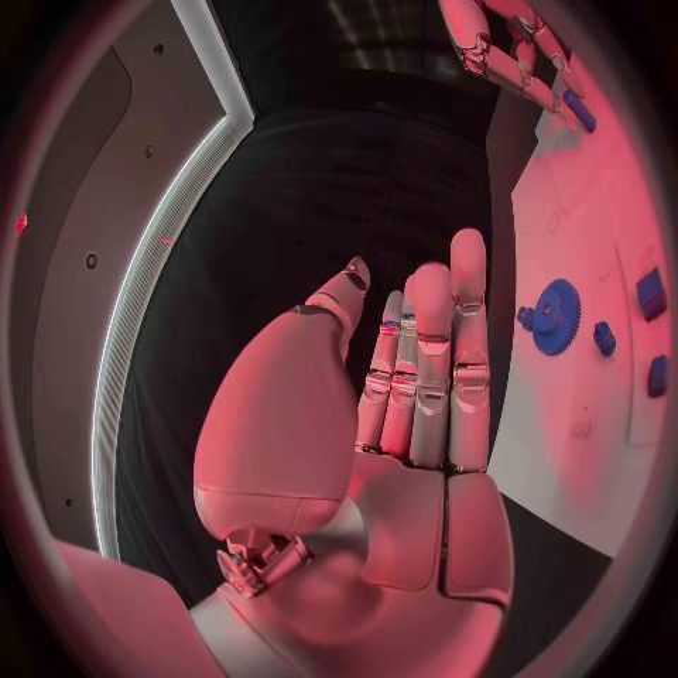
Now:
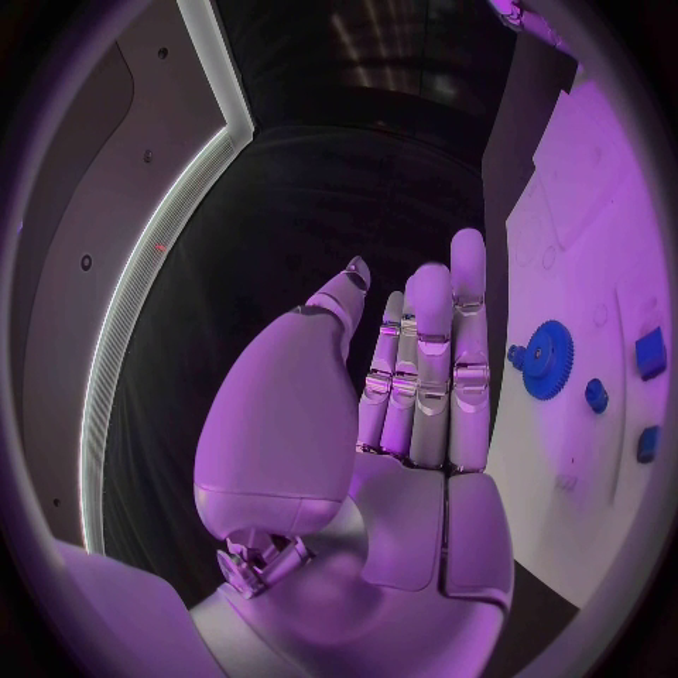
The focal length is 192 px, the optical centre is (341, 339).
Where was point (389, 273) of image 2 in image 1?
[396, 251]
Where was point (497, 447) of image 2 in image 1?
[511, 407]
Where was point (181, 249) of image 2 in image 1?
[186, 241]
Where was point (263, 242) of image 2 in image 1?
[269, 227]
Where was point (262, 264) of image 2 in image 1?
[269, 249]
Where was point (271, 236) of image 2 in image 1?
[277, 221]
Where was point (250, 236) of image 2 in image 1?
[256, 222]
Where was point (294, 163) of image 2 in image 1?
[296, 148]
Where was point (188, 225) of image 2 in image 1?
[192, 217]
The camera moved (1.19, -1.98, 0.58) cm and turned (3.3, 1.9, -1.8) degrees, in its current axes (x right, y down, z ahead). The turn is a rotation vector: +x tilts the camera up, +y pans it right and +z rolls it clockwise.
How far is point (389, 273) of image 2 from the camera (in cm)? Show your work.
In image 1: (396, 251)
Lens distortion: too large to triangulate
Depth by eye: about 61.9 cm
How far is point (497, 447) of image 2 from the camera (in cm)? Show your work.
In image 1: (511, 407)
Lens distortion: too large to triangulate
Depth by eye: about 16.6 cm
